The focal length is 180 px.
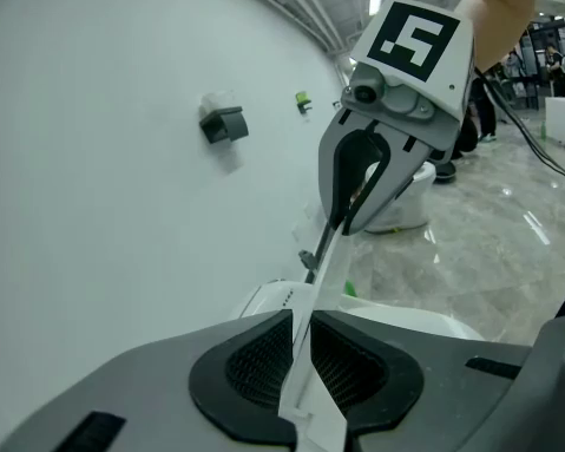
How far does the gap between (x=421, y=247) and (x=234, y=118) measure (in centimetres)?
126.1

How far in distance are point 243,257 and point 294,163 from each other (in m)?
0.793

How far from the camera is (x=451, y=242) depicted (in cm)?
83.8

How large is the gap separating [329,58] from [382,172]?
5658mm

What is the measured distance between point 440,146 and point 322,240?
4.410 feet

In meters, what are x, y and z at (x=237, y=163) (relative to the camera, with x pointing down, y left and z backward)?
(-0.285, 0.207, -0.784)

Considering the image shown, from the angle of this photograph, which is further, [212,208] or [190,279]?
[212,208]

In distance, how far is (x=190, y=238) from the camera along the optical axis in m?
0.566

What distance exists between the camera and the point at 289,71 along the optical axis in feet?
4.609

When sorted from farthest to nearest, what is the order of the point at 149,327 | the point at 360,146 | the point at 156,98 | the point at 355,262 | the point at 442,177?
the point at 442,177, the point at 355,262, the point at 156,98, the point at 149,327, the point at 360,146

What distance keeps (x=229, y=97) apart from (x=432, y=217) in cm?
149.5

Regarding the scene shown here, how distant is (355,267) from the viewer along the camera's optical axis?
1.096 m

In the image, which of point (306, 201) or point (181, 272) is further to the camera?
point (306, 201)

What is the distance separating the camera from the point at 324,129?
2.003 m

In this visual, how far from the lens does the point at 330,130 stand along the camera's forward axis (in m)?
0.160

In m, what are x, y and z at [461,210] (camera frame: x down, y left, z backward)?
(-0.112, -1.333, -0.961)

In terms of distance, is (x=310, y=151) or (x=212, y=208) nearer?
(x=212, y=208)

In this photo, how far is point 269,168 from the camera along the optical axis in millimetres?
977

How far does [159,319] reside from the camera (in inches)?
17.28

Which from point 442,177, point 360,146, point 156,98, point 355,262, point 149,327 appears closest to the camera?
point 360,146

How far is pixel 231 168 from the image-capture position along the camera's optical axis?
2.464 ft

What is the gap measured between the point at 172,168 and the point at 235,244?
0.367 metres

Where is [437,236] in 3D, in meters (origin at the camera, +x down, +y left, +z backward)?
(0.075, -1.015, -0.935)
